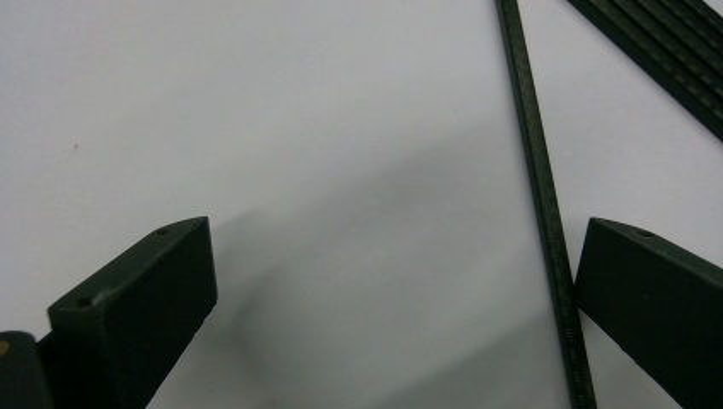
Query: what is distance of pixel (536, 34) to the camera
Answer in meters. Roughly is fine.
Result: 0.13 meters
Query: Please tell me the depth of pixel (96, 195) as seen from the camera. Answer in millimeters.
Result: 122 millimeters
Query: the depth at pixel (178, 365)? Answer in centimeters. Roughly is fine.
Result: 10 centimeters
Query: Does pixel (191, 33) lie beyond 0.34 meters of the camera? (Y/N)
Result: N
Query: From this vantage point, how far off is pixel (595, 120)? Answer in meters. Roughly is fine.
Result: 0.12 meters
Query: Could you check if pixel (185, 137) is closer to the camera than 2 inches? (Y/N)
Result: N
